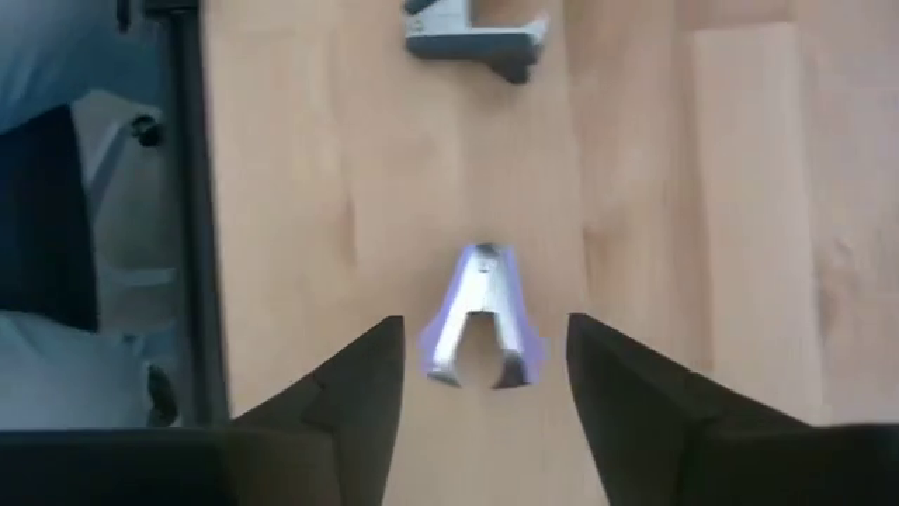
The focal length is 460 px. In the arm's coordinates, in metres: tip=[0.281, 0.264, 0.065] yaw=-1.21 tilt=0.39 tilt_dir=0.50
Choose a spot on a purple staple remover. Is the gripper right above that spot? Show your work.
Purple staple remover: pixel (485, 287)
Going straight down, the gripper lands at: (483, 310)
Gap right in the picture ≈ 0.001 m
Gap up in the picture ≈ 0.008 m
Picture right, in the arm's axes = (cos(yaw), sin(yaw)) = (cos(-1.21), sin(-1.21)) = (0.353, -0.936)
Picture up, in the arm's axes = (-sin(yaw), cos(yaw)) = (0.936, 0.353)
Move = gap right × picture right + gap up × picture up = 0.001 × (0.353, -0.936) + 0.008 × (0.936, 0.353) = (0.008, 0.002) m
New position = tip + move = (0.281, 0.264) + (0.008, 0.002) = (0.289, 0.266) m
Distance to move = √(0.008² + 0.002²) = 0.008 m
Lined up (within 0.02 m)? 0.008 < 0.02, so yes
